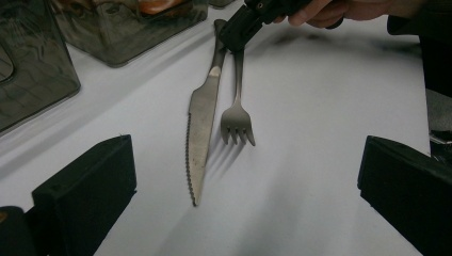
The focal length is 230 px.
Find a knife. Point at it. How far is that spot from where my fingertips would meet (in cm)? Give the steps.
Where the fingertips would meet: pixel (245, 143), depth ≈ 11.4 cm
Knife: pixel (203, 102), depth ≈ 18.6 cm
Forward = object depth − fingertip depth = 18.6 − 11.4 = 7.2 cm
Right of the fingertips ≈ -2.8 cm
Down from the fingertips ≈ -2.8 cm
Straight-line distance = √(forward² + right² + down²) = √(7.2² + (-2.8)² + (-2.8)²) = 8.2 cm
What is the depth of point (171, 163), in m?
0.150
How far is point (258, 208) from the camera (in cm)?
13.8
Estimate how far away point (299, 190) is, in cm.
15.0
